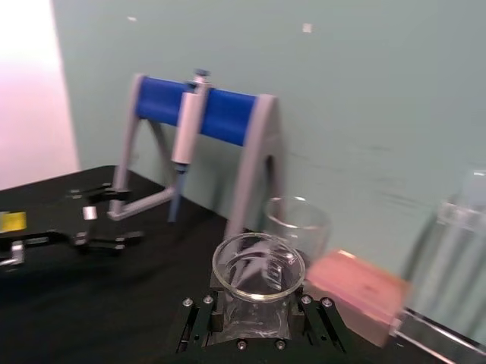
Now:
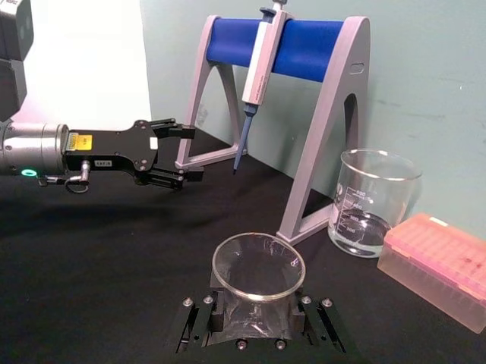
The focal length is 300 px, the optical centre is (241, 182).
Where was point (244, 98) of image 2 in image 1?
[175, 158]
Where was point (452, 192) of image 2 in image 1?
[354, 229]
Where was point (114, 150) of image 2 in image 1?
[48, 226]
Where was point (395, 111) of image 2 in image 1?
[306, 163]
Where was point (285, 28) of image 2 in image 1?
[208, 97]
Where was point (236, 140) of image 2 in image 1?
[169, 183]
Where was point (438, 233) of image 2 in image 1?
[347, 266]
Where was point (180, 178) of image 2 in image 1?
[119, 246]
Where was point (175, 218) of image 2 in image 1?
[115, 277]
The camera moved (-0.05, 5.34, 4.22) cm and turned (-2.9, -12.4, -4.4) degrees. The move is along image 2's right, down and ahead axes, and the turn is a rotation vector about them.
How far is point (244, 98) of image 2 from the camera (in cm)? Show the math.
Match in image 1: (175, 158)
Lens distortion: small
Without the rotation = (175, 158) rotated by (2.9, 12.4, 4.4) degrees = (243, 141)
Disparity in y = 141 - 98 = 43 px
Pixels from centre = 141 - 182 = -41 px
Depth = (focal length * move down - pixels from centre * move ahead) / disparity = (300 * 5.34 - (-41) * 4.22) / 43 = (1602 - (-173.02)) / 43 = 1775.02 / 43 = 41.3 cm
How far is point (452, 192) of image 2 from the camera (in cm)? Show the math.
Match in image 1: (354, 229)
Lens distortion: small
Without the rotation = (354, 229) rotated by (2.9, 12.4, 4.4) degrees = (431, 230)
Disparity in y = 230 - 192 = 38 px
Pixels from centre = 230 - 182 = 48 px
Depth = (focal length * move down - pixels from centre * move ahead) / disparity = (300 * 5.34 - 48 * 4.22) / 38 = (1602 - 202.56) / 38 = 1399.44 / 38 = 36.8 cm
